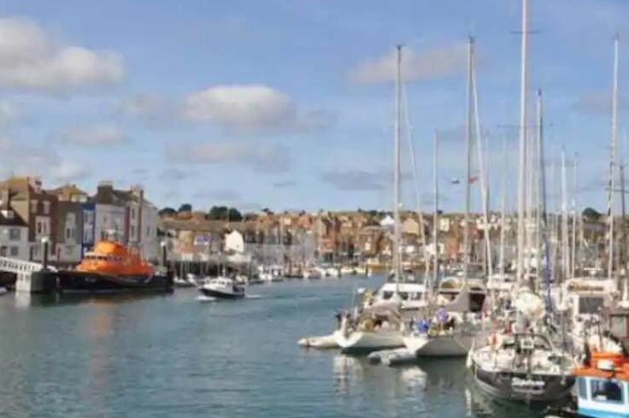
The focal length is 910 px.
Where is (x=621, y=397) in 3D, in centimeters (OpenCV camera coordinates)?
(675, 415, 2052)

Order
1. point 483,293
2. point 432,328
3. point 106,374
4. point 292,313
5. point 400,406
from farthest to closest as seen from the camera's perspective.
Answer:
point 292,313 > point 483,293 > point 432,328 > point 106,374 > point 400,406

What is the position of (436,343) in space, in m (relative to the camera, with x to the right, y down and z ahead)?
(5.60, 6.20, 42.52)

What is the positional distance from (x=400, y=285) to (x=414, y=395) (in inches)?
861

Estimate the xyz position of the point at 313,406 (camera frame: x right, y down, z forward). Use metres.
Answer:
(-0.06, 6.59, 30.52)

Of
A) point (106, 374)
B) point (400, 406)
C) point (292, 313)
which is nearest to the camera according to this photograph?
point (400, 406)

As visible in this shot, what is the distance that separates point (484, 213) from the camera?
52.8 m

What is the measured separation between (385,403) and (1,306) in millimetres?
53068

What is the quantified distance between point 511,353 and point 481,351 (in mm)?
1638

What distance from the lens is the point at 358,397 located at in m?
32.7

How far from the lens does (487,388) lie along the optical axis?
3100 centimetres

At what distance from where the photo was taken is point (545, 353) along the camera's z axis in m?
31.8

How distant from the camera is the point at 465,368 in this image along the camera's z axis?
40.0 m

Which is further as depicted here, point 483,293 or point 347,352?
point 483,293

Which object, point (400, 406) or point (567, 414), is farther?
point (400, 406)

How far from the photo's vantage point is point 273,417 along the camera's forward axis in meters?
28.1

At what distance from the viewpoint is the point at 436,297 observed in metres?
55.5

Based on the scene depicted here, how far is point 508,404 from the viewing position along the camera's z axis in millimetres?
30486

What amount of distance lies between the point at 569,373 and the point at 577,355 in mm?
4001

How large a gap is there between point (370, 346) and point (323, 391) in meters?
11.3

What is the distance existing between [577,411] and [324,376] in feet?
57.5

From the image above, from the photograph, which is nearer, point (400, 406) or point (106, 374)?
point (400, 406)

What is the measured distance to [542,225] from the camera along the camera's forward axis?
1968 inches
